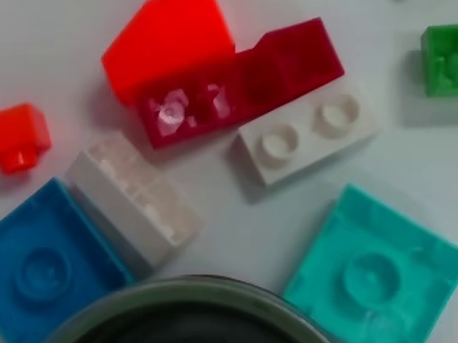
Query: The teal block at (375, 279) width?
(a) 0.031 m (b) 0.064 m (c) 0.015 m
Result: a
